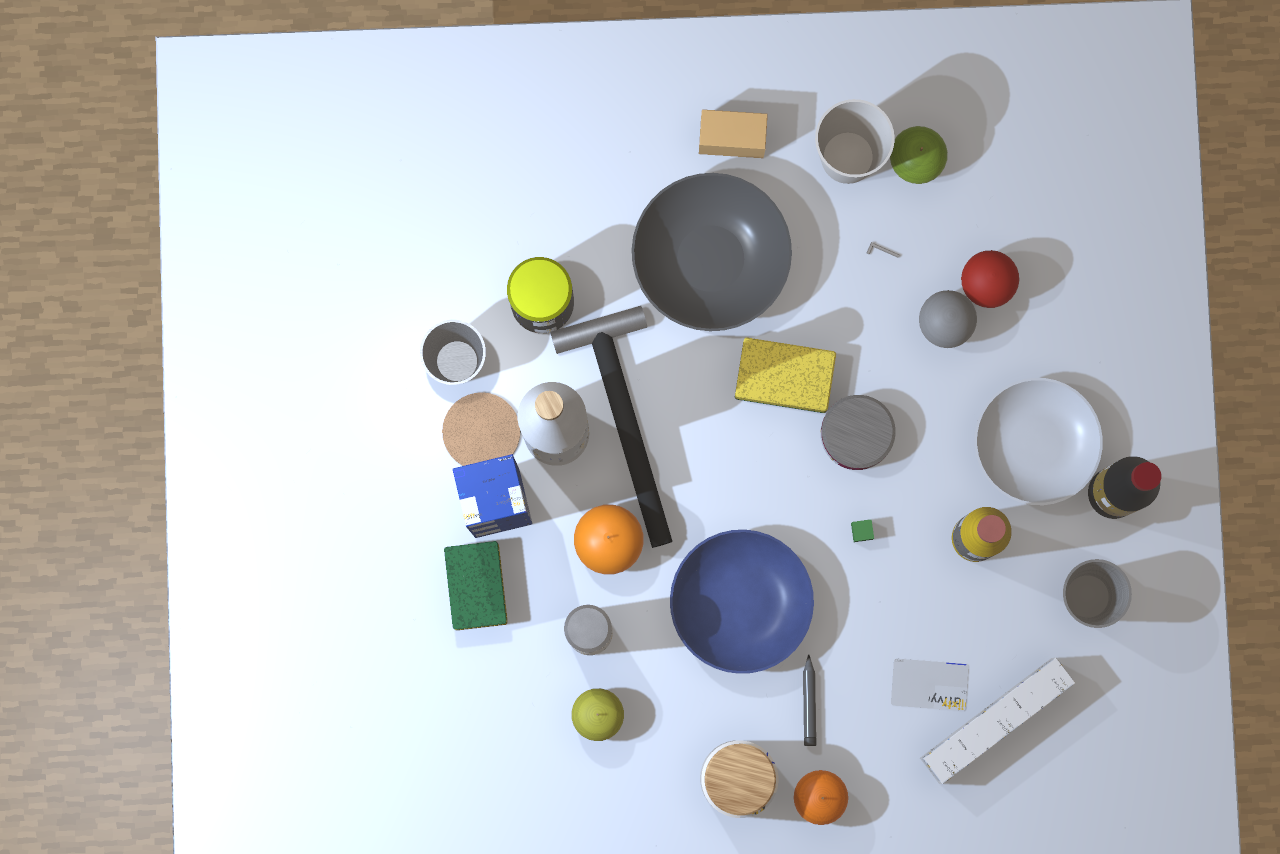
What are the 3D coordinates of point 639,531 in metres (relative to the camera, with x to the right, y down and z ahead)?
(-0.001, 0.119, 3.397)

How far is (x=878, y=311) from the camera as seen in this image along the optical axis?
3.477 meters

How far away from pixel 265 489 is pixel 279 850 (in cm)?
41.5

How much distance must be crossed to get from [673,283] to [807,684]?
0.490m

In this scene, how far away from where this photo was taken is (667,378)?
3469 mm

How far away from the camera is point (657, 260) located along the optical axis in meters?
3.468

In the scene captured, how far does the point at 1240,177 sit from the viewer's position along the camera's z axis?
14.432ft

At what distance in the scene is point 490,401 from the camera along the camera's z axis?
11.357 feet

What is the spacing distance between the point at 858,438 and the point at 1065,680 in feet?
1.187

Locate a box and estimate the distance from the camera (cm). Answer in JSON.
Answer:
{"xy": [733, 133], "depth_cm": 344.1}

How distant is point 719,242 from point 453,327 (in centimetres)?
33.0

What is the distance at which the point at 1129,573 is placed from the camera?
344.6 cm

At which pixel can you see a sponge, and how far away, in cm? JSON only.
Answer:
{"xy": [785, 375], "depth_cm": 344.0}

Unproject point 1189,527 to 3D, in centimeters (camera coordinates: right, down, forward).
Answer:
(63.6, 11.6, 345.1)

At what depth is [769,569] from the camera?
135.37 inches

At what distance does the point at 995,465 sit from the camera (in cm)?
344.7
